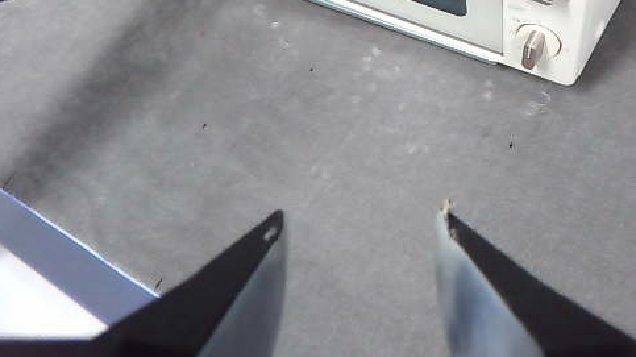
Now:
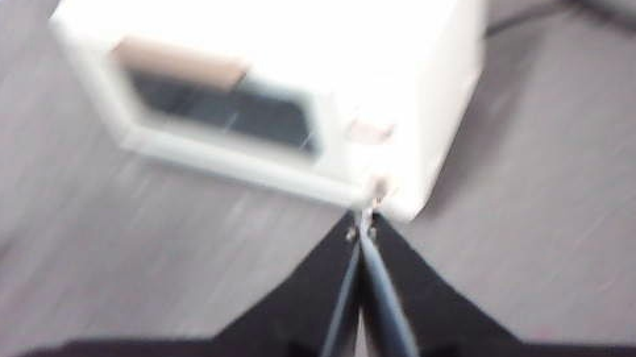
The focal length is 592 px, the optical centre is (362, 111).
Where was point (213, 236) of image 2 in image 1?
[346, 83]
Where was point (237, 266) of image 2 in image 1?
[369, 116]
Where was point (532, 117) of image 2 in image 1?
out of view
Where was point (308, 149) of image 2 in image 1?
[455, 1]
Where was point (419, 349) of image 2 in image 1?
on the gripper
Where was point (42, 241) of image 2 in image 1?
[184, 71]
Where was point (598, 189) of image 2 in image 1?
out of view
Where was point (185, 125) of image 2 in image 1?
out of view
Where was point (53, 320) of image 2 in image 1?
[196, 147]
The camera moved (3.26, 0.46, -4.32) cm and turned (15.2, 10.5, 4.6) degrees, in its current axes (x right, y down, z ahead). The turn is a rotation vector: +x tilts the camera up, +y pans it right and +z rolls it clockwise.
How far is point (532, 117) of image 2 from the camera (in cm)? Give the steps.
Match in image 1: out of view, so can't triangulate
Depth ≈ 66.4 cm
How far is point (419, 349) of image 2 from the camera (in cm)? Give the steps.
Match in image 1: it moves with the camera, so can't triangulate
Depth ≈ 7.9 cm
